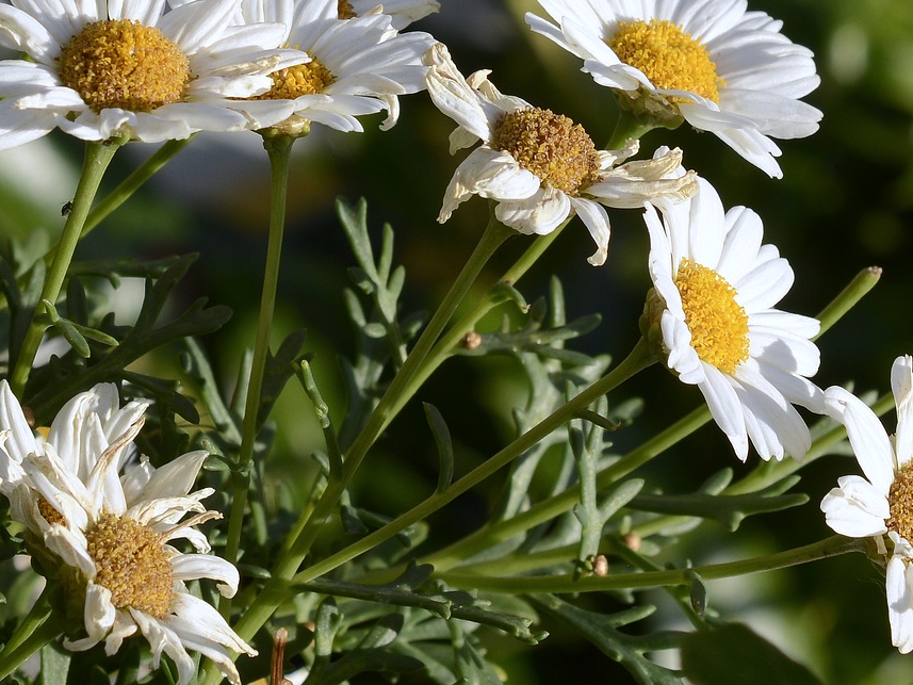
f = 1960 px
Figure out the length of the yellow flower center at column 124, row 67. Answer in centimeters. About 1.6 centimeters
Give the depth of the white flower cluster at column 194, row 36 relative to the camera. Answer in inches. About 9.6 inches
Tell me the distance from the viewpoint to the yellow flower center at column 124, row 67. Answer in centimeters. About 23.7 centimeters
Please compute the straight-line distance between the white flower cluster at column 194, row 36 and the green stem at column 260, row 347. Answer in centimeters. About 4.5 centimeters
